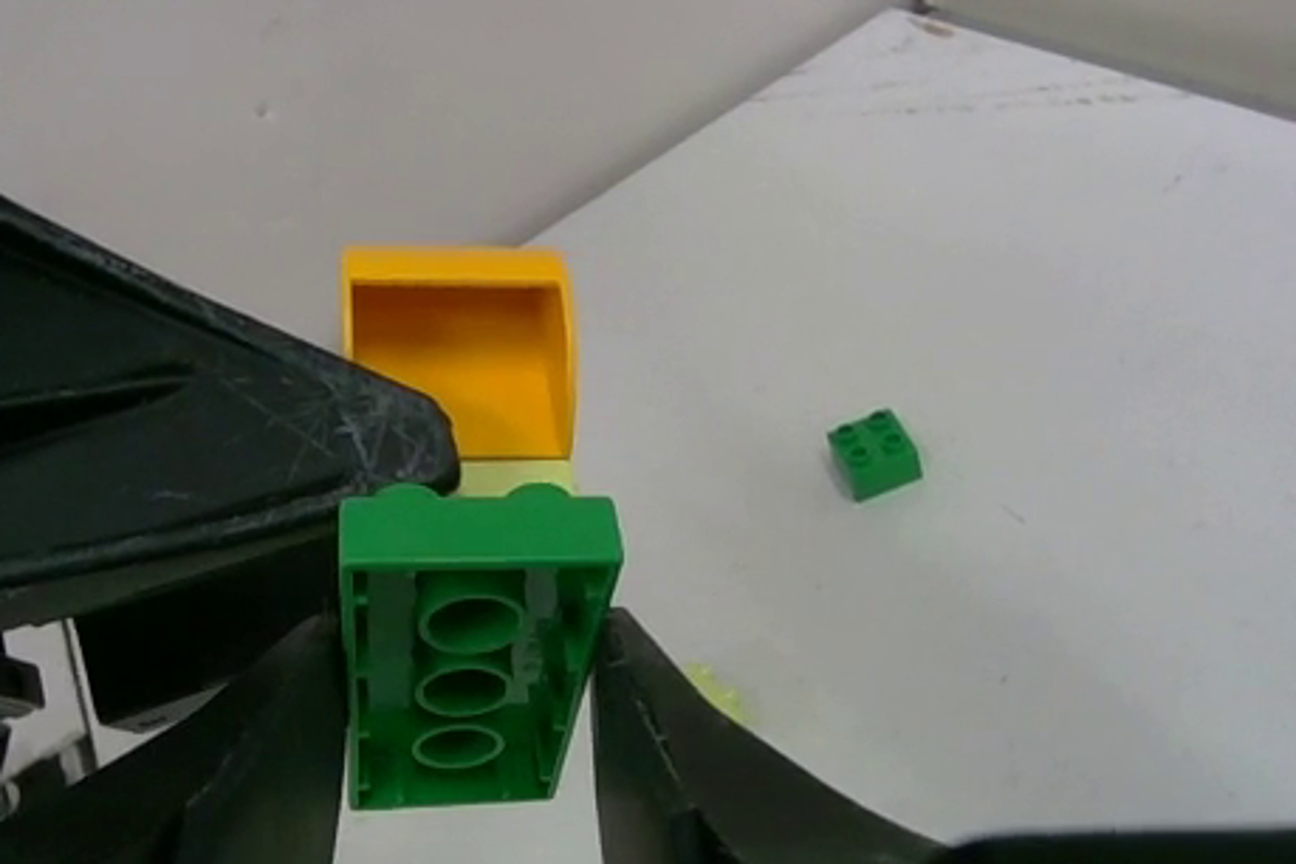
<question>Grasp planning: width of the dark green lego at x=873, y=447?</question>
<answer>Around 3.2 cm.</answer>
